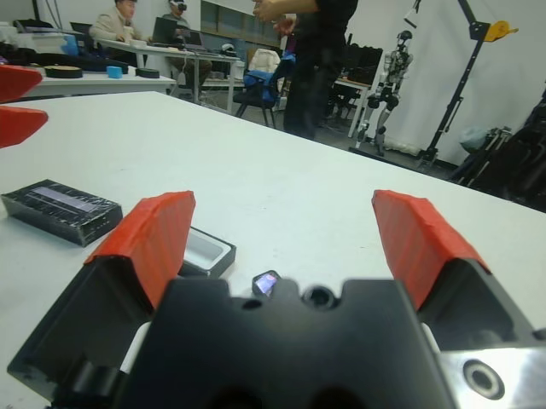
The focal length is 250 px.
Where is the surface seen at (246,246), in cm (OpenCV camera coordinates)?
(-4.1, 3.1, 30.1)

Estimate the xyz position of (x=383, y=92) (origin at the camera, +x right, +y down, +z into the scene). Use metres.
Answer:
(1.096, -1.378, 2.727)

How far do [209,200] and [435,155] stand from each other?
10.504ft

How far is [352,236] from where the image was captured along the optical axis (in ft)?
1.162

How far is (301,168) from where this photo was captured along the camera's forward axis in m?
0.529

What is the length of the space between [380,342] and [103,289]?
0.227 ft

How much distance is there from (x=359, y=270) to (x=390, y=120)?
11.528 feet

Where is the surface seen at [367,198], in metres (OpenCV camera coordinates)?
(0.154, -0.039, 0.458)

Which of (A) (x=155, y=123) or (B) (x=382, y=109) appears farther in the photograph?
(B) (x=382, y=109)

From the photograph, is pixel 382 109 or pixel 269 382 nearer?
pixel 269 382

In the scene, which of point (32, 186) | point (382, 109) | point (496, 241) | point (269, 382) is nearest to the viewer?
point (269, 382)

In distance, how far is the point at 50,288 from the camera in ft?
0.706

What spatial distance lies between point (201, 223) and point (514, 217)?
583 mm

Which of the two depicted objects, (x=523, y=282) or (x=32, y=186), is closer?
(x=32, y=186)

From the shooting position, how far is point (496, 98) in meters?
2.590

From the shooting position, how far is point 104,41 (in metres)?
2.282

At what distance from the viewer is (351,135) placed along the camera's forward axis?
3.612 metres

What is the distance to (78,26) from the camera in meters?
2.476

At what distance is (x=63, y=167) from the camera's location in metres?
0.382

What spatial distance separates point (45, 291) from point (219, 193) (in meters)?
0.232

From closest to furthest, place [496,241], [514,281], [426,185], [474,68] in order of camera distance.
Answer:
[514,281] → [496,241] → [426,185] → [474,68]

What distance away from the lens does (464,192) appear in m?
0.560

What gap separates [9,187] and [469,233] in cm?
67.0
